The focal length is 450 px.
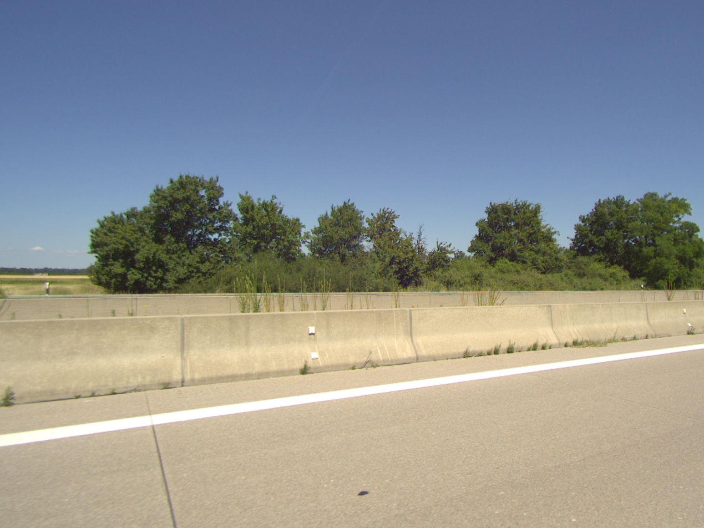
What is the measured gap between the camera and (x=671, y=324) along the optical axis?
1096 cm

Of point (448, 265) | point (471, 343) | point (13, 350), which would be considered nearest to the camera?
point (13, 350)

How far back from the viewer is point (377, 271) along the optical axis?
3663cm

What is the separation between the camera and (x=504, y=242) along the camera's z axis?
5035cm

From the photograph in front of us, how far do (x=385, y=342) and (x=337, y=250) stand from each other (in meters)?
34.5

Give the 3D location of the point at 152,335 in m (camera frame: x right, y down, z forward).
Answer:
(-2.44, 0.84, 5.65)

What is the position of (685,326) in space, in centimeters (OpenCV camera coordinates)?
(868, 155, 1118)

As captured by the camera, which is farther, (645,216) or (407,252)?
(645,216)

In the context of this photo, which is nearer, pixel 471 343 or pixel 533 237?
pixel 471 343

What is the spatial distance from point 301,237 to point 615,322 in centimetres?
3126

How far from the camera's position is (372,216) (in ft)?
136

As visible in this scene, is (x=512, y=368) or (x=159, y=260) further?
(x=159, y=260)

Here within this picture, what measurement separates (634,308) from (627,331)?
0.82 metres

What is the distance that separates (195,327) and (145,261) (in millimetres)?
26607

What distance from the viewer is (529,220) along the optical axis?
163ft

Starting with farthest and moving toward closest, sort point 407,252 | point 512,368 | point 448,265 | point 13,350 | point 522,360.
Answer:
point 448,265 > point 407,252 > point 522,360 > point 512,368 > point 13,350

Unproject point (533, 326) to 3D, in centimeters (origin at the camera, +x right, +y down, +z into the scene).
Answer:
(363, 120, 875)

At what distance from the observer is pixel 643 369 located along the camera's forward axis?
6.59 meters

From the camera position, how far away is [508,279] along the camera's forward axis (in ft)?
143

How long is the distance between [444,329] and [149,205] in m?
28.7

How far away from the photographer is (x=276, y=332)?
6.37 meters

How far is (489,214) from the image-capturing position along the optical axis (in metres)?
51.9

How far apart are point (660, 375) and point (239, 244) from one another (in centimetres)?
3148
